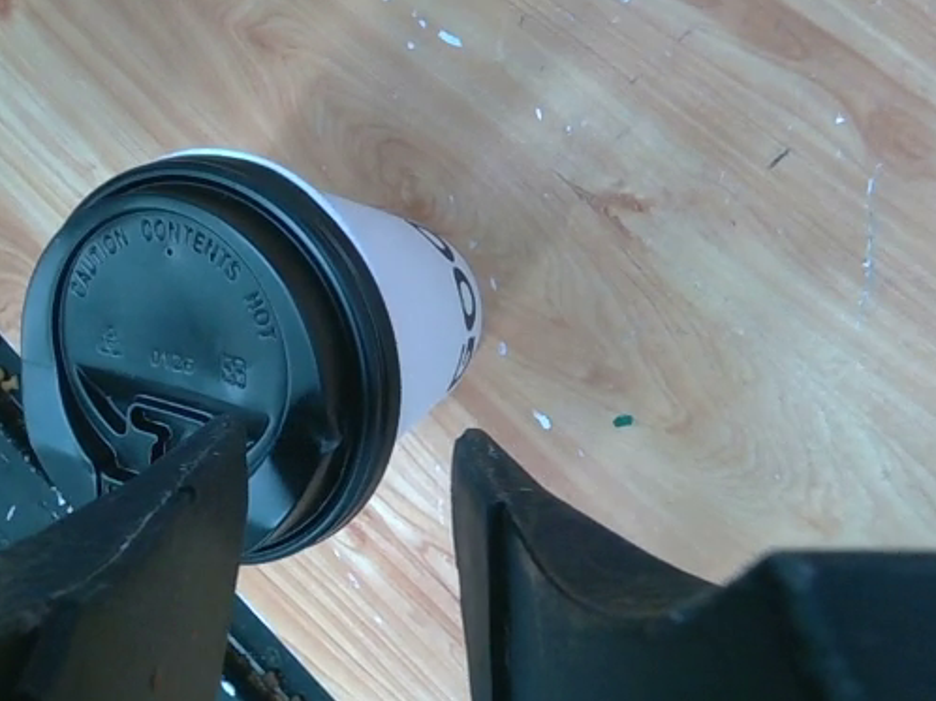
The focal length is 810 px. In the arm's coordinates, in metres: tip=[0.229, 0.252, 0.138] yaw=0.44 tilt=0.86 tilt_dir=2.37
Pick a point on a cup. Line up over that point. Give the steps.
Cup: pixel (245, 297)
Going straight down, the gripper lands at: (358, 431)
Offset right in the picture ≈ -0.021 m
Offset up in the picture ≈ 0.025 m
Picture right, in the arm's axes = (cos(yaw), sin(yaw)) = (cos(0.44), sin(0.44)) = (0.905, 0.426)
Picture up, in the arm's axes = (-sin(yaw), cos(yaw)) = (-0.426, 0.905)
Move = offset right × picture right + offset up × picture up = -0.021 × (0.905, 0.426) + 0.025 × (-0.426, 0.905) = (-0.030, 0.014) m
Goal = tip + move = (0.229, 0.252) + (-0.030, 0.014) = (0.199, 0.266) m
Length of the move = √((-0.030)² + 0.014²) = 0.033 m
Lined up already (within 0.02 m)? 0.033 ≥ 0.02, so no
